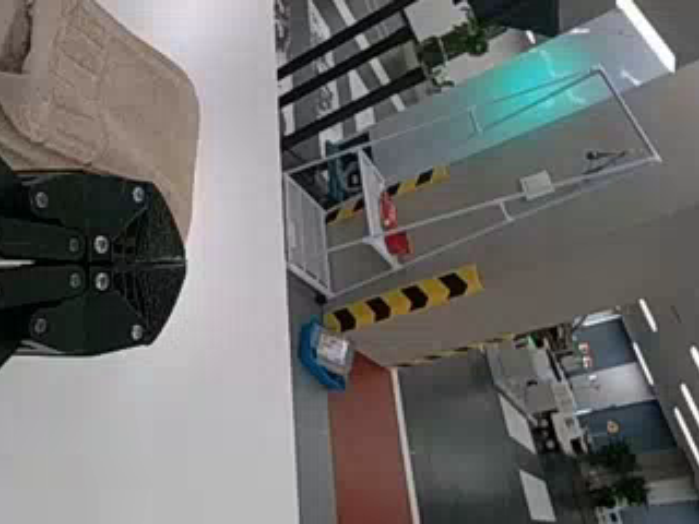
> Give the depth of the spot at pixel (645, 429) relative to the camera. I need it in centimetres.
around 1134 cm
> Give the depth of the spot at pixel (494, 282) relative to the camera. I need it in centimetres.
around 213 cm
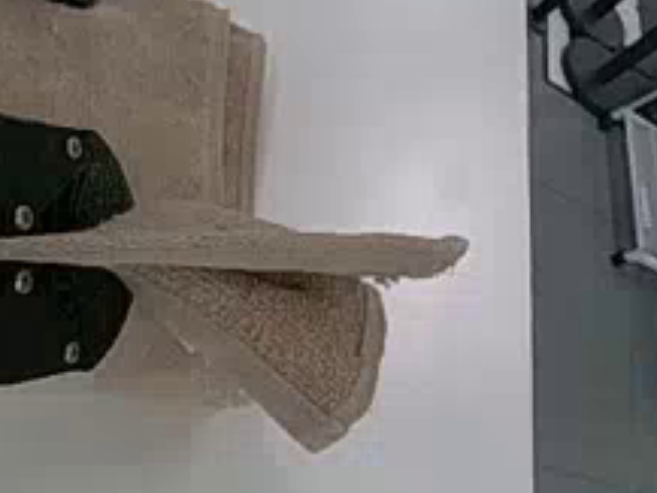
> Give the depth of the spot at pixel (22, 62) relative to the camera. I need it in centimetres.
around 33 cm
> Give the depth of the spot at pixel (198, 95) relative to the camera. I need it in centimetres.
around 36 cm
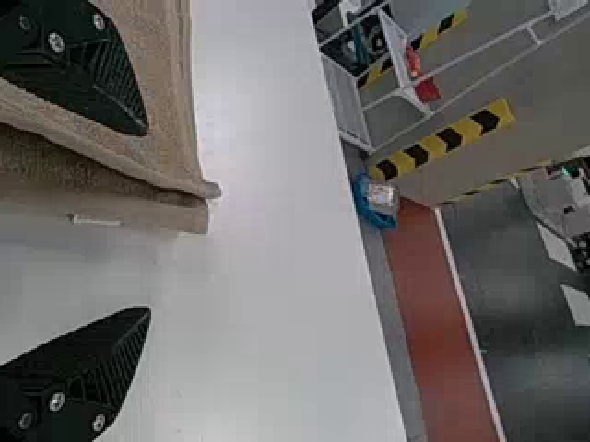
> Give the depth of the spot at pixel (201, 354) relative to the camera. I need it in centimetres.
around 25 cm
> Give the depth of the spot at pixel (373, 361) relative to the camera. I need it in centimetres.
around 38 cm
